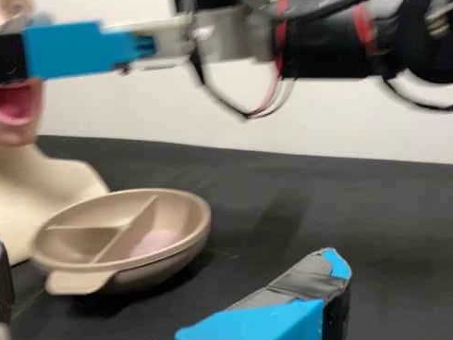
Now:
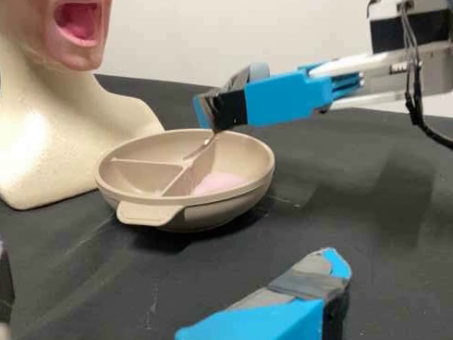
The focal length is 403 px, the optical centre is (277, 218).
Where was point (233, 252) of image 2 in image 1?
[169, 310]
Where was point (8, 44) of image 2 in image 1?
out of view
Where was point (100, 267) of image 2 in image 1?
[35, 338]
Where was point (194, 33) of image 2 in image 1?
[137, 96]
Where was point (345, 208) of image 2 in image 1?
[278, 256]
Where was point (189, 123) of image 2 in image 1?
[133, 182]
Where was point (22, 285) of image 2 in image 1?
out of view
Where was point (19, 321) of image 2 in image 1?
out of view
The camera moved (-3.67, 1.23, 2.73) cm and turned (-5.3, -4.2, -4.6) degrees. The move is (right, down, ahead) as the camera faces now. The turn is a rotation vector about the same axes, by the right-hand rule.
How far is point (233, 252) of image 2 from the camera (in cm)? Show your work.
Match in image 1: (169, 310)
Lens distortion: small
Corrected for the turn = (169, 310) rotated by (5.3, 4.2, 4.6) degrees = (196, 263)
Disparity in x = 196 - 233 = -37 px
Pixels from centre = 196 - 277 = -81 px
Depth = (focal length * move right - pixels from centre * move ahead) / disparity = (403 * (-3.67) - (-81) * 2.73) / (-37) = (-1479.01 - (-221.13)) / (-37) = -1257.88 / (-37) = 34.0 cm
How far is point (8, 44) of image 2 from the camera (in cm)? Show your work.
Match in image 1: out of view, so can't triangulate
Depth by eye ≈ 41.1 cm
